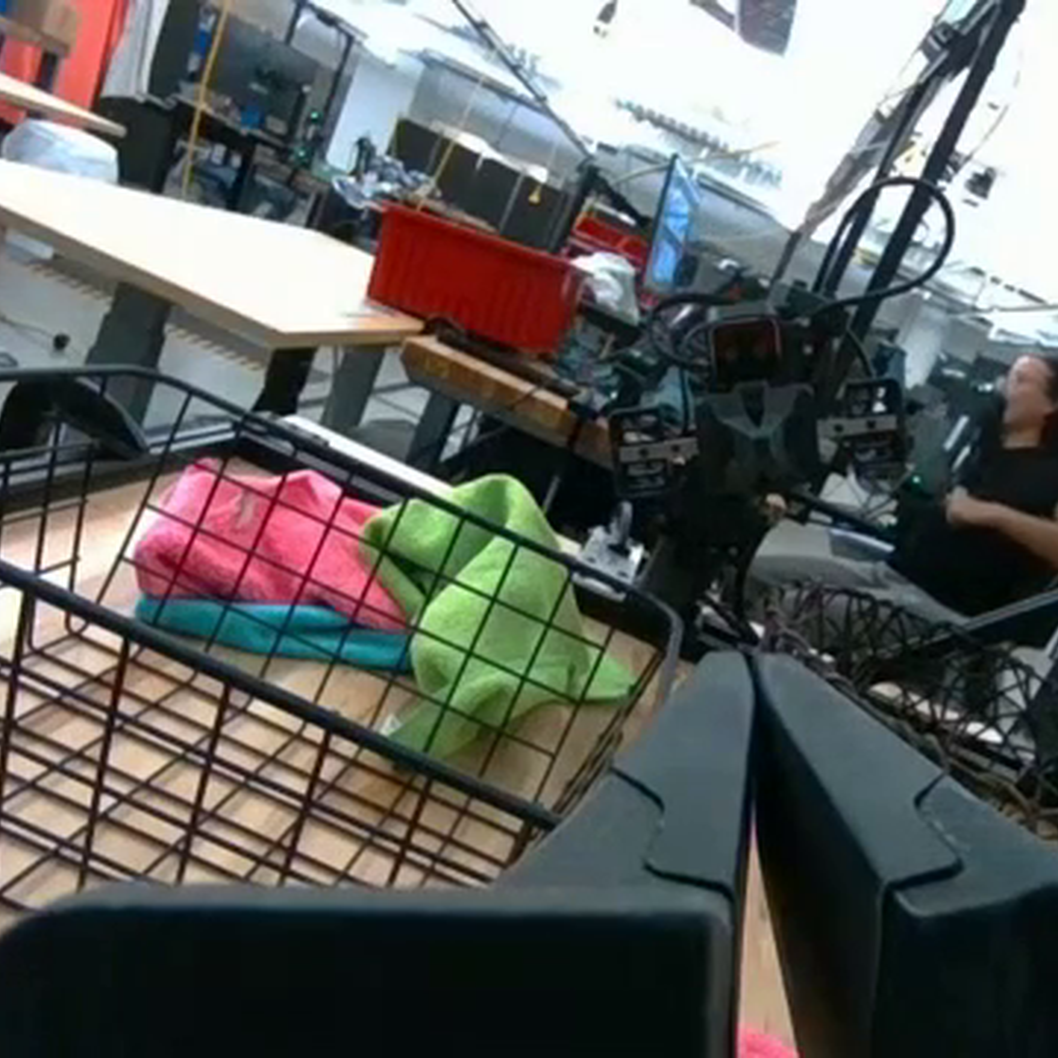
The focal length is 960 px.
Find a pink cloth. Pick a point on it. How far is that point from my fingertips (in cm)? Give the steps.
Where the fingertips would meet: at (759, 704), depth ~ 11.0 cm
Pink cloth: at (236, 533), depth ~ 53.3 cm
Ahead = object depth - fingertip depth = 53.3 - 11.0 = 42.3 cm
Right of the fingertips ~ -25.4 cm
Down from the fingertips ~ -2.1 cm
Distance = sqrt(ahead**2 + right**2 + down**2) = sqrt(42.3**2 + (-25.4)**2 + (-2.1)**2) = 49.4 cm
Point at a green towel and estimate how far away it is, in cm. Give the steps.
Pixel: (504, 662)
Opposite edges: (447, 503), (515, 719)
Apparent size = sqrt((515 - 447)**2 + (719 - 503)**2) = 226 px
Actual size ~ 12.3 cm
Distance from the camera = focal length * actual size / apparent size = 960 * 12.3 / 226 = 52.2 cm
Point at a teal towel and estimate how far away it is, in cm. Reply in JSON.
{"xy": [321, 636], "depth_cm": 53.0}
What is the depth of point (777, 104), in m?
4.717
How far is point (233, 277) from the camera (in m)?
1.649
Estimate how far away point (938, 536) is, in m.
2.157
